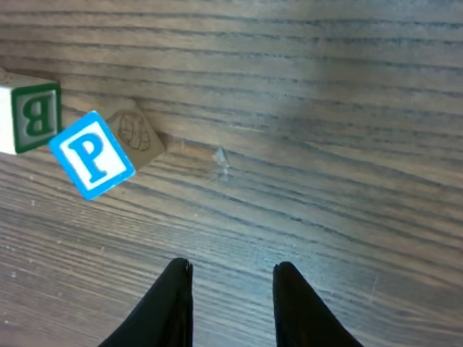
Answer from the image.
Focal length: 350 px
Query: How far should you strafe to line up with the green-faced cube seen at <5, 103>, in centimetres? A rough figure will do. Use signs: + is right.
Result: -10
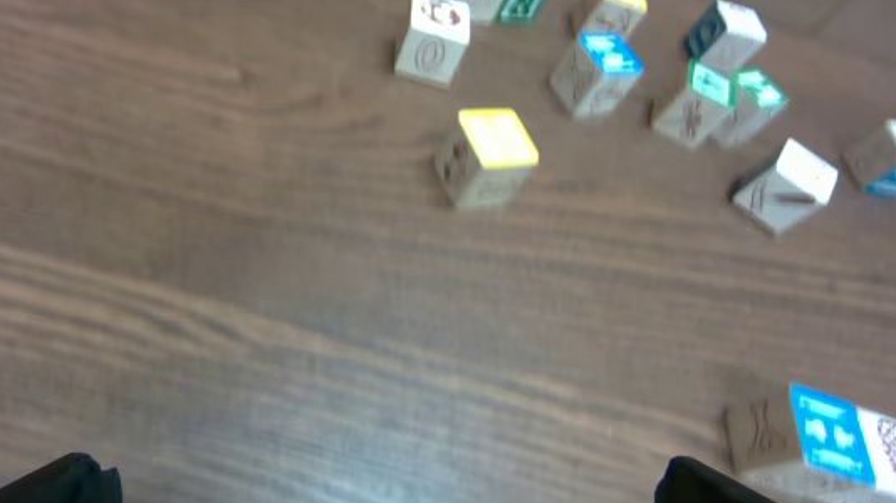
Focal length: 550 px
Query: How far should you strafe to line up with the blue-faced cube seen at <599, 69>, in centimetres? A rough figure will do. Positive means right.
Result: 12
